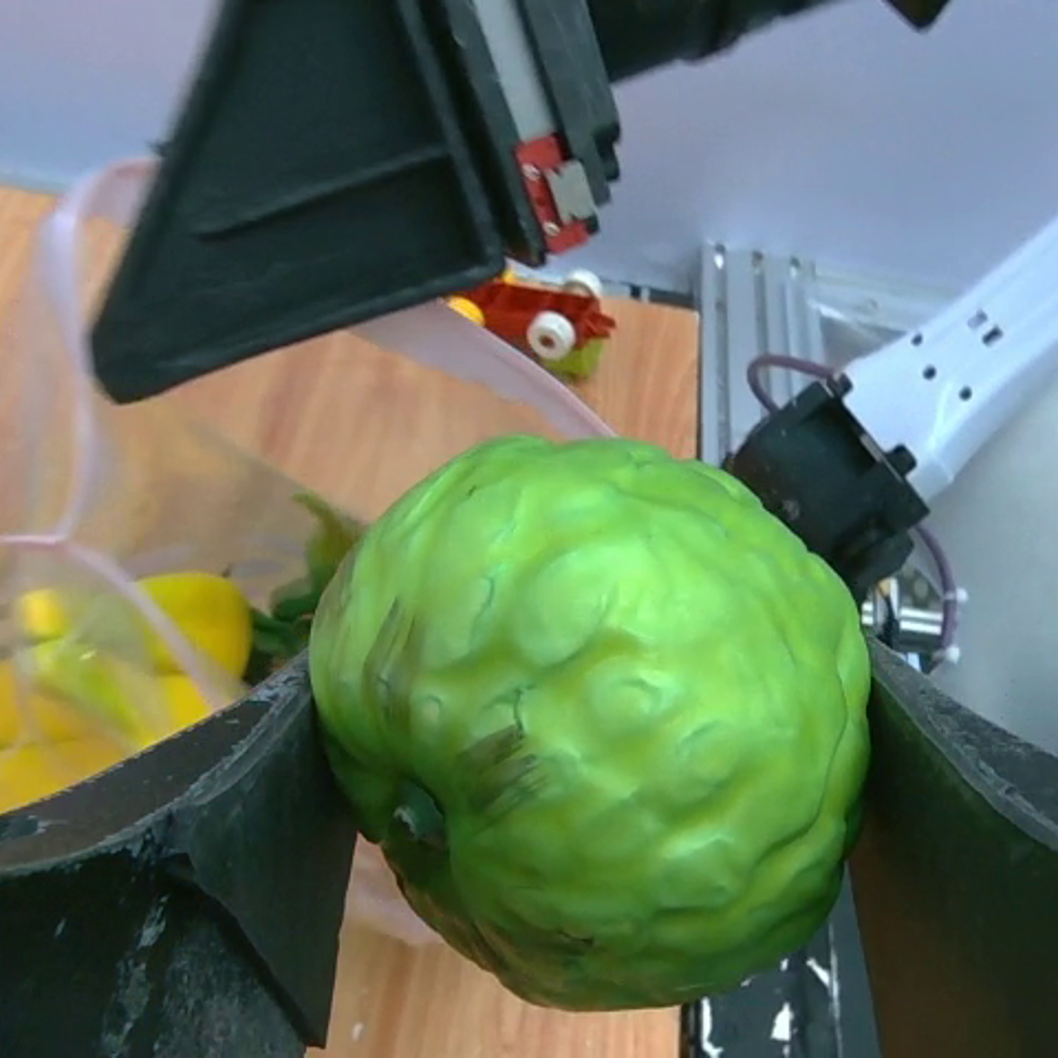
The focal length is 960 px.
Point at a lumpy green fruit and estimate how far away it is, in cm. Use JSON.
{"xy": [591, 651], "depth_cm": 9.6}
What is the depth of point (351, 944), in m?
0.412
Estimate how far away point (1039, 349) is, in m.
0.405
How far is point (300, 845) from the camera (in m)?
0.099
